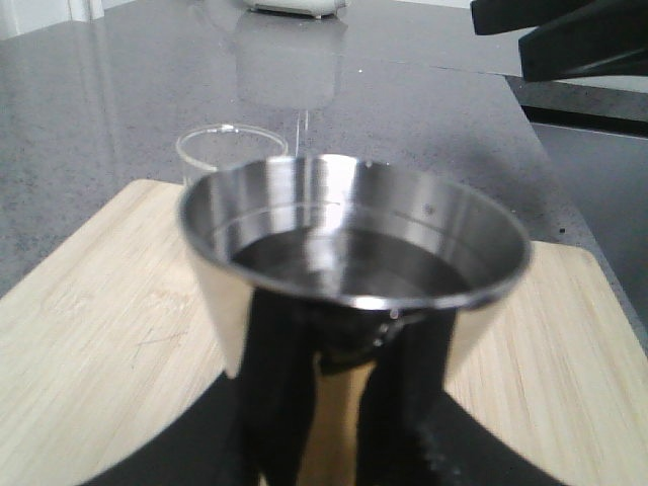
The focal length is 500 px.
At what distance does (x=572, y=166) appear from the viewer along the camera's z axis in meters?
0.744

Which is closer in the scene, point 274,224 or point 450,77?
point 274,224

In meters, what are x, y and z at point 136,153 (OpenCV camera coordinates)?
(-0.143, -0.053, 0.382)

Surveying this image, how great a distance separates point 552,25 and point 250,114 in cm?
30.2

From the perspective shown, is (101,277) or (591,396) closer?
(591,396)

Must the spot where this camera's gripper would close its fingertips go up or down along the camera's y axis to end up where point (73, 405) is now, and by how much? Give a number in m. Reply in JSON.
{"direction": "down", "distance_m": 0.030}

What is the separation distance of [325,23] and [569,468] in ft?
2.744

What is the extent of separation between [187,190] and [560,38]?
20.8 centimetres

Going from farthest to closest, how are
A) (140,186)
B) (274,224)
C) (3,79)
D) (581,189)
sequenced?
(581,189) → (3,79) → (140,186) → (274,224)

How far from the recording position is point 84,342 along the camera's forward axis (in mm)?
197

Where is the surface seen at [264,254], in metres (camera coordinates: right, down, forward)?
(-0.012, 0.006, 0.100)

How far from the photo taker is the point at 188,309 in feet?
0.716

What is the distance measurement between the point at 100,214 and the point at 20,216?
0.060 metres

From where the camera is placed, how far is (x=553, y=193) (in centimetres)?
39.2

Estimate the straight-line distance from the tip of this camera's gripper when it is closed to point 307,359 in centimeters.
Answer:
6.1

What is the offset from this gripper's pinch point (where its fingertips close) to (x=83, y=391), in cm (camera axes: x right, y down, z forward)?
(-8.5, 2.7, 6.2)

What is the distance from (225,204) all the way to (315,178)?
0.029 m

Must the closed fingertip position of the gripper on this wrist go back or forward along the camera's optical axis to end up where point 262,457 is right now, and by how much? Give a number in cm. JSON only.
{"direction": "back", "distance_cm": 4.1}

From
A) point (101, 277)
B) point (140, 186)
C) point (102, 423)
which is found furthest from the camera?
point (140, 186)

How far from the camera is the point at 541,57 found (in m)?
0.230

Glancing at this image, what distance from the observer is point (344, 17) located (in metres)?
0.947

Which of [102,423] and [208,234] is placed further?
[102,423]

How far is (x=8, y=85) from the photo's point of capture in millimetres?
478

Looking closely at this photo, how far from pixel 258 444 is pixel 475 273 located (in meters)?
0.048

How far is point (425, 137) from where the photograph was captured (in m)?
0.469

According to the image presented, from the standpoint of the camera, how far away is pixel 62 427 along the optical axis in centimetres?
16.6

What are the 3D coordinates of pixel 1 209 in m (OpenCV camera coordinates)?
(-0.192, -0.008, 0.300)
